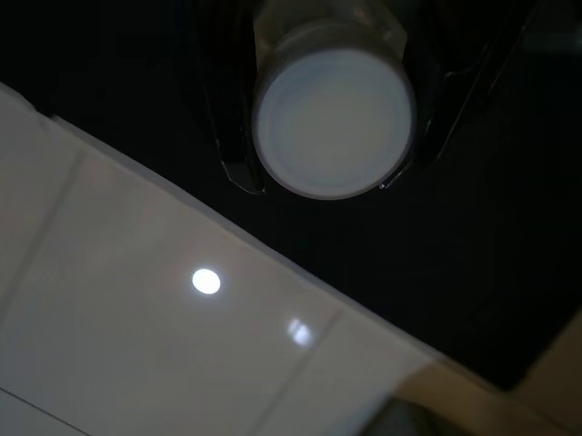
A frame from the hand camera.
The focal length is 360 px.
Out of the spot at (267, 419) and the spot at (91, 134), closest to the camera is the spot at (91, 134).
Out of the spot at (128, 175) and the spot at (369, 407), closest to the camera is the spot at (128, 175).
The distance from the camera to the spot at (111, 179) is 70.2 centimeters.
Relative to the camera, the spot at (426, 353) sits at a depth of 79.5 centimeters.
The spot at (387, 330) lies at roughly 77.7 centimeters from the camera.
